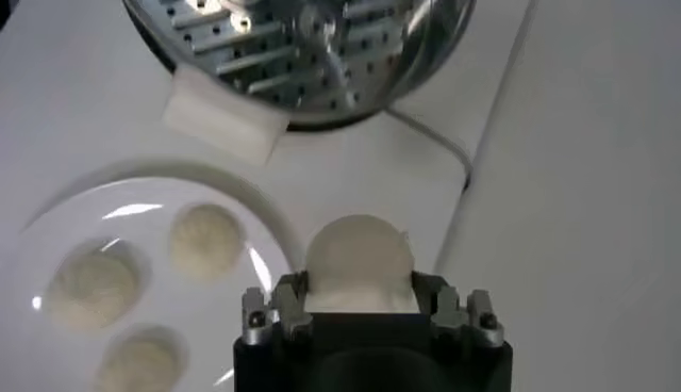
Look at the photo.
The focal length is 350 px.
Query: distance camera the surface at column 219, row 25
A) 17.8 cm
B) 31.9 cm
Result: B)
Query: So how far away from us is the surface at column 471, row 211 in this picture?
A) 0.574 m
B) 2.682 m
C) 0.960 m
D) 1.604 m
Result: A)
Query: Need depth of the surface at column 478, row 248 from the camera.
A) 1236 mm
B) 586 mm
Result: B)
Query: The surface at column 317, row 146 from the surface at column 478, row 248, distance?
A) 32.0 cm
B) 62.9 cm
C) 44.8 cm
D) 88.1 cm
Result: A)
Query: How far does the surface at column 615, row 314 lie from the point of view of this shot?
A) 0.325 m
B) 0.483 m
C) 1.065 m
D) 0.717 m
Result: D)
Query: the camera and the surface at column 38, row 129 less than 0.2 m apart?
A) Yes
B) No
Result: B)
